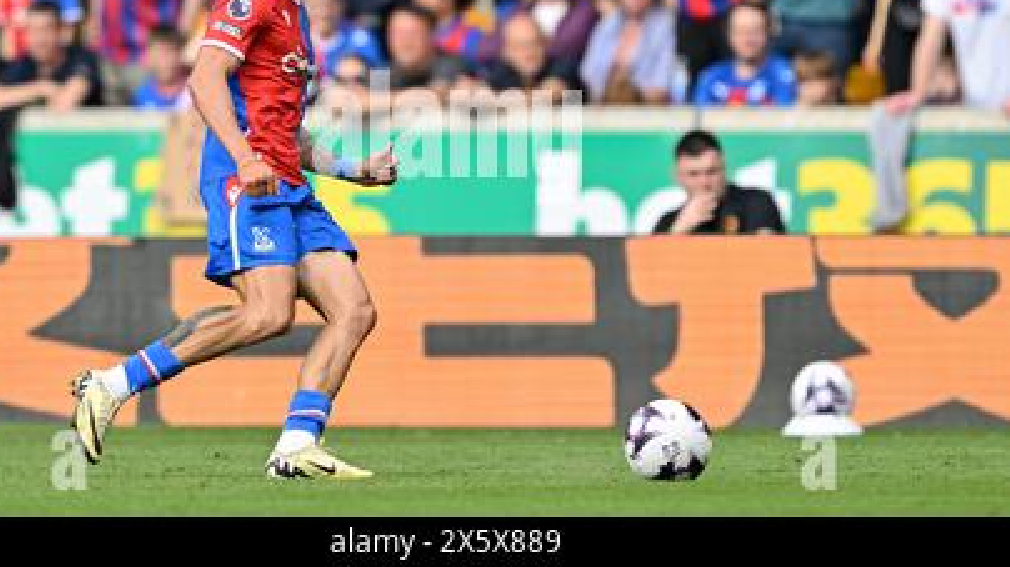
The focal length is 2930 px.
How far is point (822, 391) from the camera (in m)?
15.203
